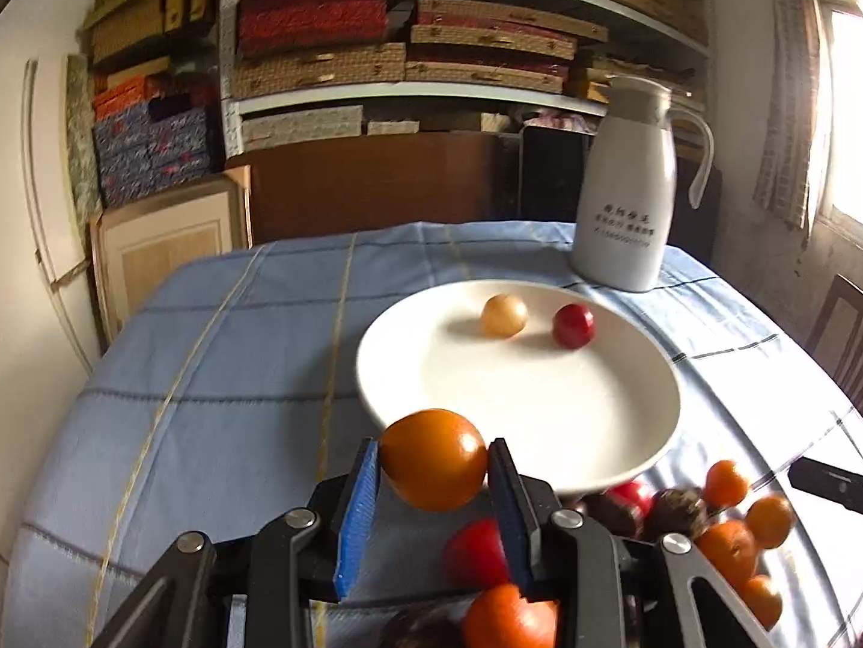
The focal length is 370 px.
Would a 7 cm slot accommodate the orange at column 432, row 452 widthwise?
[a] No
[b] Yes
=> b
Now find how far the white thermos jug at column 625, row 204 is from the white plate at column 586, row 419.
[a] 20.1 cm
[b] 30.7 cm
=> b
